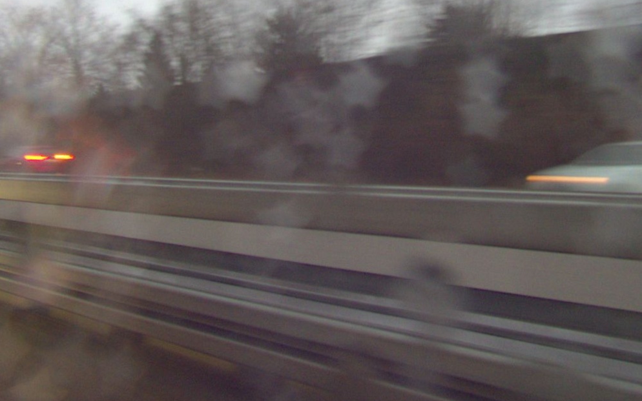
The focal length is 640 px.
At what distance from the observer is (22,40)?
5107cm

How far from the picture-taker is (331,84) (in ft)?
86.6

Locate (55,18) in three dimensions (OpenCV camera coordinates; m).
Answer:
(-17.56, -11.67, 41.65)

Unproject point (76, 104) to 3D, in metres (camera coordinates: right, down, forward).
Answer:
(-15.58, -5.97, 40.66)

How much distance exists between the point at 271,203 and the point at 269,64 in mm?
14913

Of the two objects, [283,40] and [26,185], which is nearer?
[26,185]

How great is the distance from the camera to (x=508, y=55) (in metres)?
22.8

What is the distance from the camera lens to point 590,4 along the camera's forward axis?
18.6m

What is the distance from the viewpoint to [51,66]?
43029mm

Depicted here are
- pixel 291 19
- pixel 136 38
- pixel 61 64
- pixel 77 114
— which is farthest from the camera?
pixel 61 64

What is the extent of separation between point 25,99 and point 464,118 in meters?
33.8

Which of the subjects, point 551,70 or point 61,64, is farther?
point 61,64

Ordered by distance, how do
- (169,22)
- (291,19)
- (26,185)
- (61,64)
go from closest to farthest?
1. (26,185)
2. (291,19)
3. (169,22)
4. (61,64)

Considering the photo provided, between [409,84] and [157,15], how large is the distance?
18.0 meters

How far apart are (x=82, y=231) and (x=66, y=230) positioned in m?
0.35

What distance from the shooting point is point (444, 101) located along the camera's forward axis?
24.1 m

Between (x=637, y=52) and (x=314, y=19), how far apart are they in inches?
465

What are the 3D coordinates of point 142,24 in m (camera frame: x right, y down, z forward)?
(-9.70, -9.23, 34.21)

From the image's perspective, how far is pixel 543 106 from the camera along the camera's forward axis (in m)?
19.8

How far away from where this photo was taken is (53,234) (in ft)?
35.8

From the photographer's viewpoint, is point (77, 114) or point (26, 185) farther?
point (77, 114)

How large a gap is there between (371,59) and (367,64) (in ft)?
1.07

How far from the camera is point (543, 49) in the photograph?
23974 millimetres
